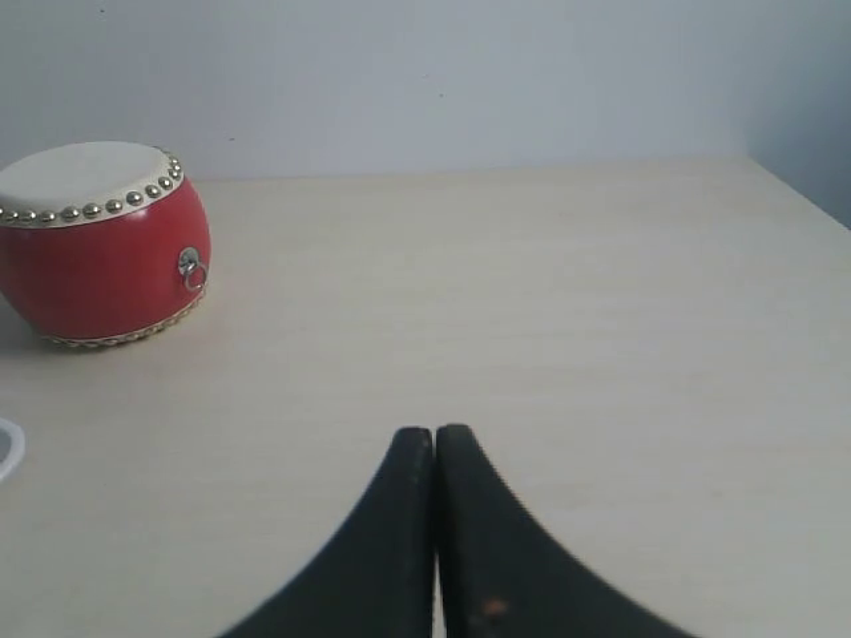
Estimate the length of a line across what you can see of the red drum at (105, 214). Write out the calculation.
True size ≈ 14.4 cm
Edge pixels: (105, 141), (105, 346)
Size in the image = 346 - 141 = 205 px
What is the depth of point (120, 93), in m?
0.623
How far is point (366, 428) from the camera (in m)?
0.375
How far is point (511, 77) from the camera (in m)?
0.642
